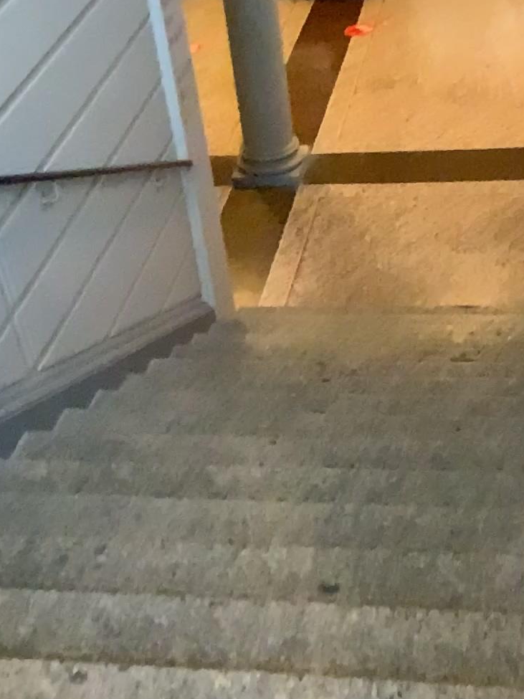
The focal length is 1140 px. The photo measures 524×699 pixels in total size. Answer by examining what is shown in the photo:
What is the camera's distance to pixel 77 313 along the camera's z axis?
4899 mm

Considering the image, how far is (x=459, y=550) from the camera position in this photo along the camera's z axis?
9.75 feet

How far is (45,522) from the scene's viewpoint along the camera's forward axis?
332cm

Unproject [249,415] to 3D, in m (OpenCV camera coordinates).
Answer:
(-0.05, 0.26, 4.46)

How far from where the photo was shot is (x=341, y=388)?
4.82 m

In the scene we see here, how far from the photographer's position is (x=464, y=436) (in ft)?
13.1

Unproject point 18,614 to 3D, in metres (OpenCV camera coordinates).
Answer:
(-0.58, 0.63, 2.69)

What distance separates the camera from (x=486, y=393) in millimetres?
4568

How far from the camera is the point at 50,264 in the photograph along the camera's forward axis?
4625 mm

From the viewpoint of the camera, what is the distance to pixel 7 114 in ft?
14.1

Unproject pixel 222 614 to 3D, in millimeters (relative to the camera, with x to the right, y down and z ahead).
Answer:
(-93, 621, 2637)

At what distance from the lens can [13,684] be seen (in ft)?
7.69
